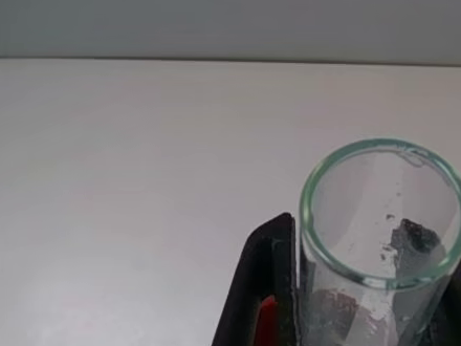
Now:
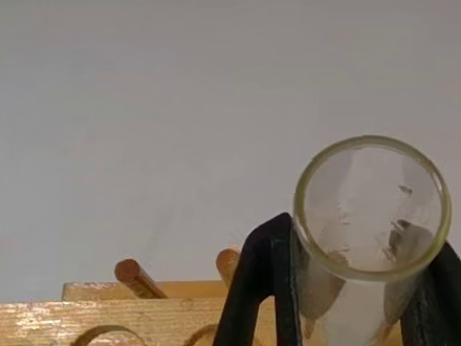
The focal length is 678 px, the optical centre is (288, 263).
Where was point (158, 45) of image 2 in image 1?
out of view
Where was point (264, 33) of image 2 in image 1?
out of view
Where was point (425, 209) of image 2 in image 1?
moved
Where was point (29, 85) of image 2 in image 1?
out of view
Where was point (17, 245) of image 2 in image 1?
out of view
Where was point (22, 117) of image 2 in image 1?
out of view
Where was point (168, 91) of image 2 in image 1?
out of view
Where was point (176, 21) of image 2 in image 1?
out of view
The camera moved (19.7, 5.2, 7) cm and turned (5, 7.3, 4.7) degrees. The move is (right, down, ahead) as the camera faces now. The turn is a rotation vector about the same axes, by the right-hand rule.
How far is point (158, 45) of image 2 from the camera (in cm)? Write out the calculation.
Same point in image 1: out of view, so can't triangulate
Depth by eye ~ 32.0 cm
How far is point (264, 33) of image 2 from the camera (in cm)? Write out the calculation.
Same point in image 1: out of view, so can't triangulate
Depth by eye ~ 31.9 cm
